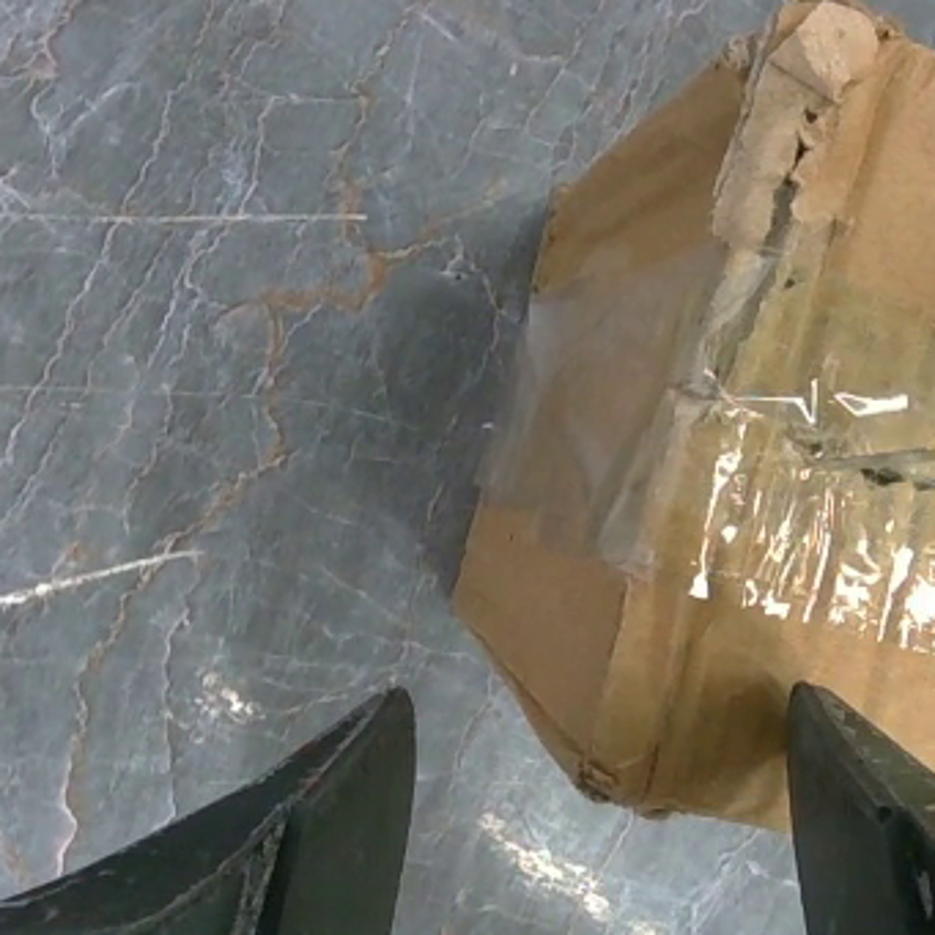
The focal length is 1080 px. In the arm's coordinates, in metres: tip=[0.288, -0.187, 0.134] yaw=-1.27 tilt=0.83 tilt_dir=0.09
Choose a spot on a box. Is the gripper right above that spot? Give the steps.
Box: at (856, 239)
Where the gripper would land: (596, 714)
Gap right in the picture ≈ 0.034 m
Gap up in the picture ≈ 0.064 m
Picture right, in the arm's axes = (cos(yaw), sin(yaw)) = (cos(-1.27), sin(-1.27)) = (0.296, -0.955)
Picture up, in the arm's axes = (-sin(yaw), cos(yaw)) = (0.955, 0.296)
Move = gap right × picture right + gap up × picture up = 0.034 × (0.296, -0.955) + 0.064 × (0.955, 0.296) = (0.071, -0.014) m
Target = tip + move = (0.288, -0.187) + (0.071, -0.014) = (0.359, -0.201) m
Distance to move = √(0.071² + (-0.014)²) = 0.072 m
Lined up (within 0.02 m)? 0.072 ≥ 0.02, so no
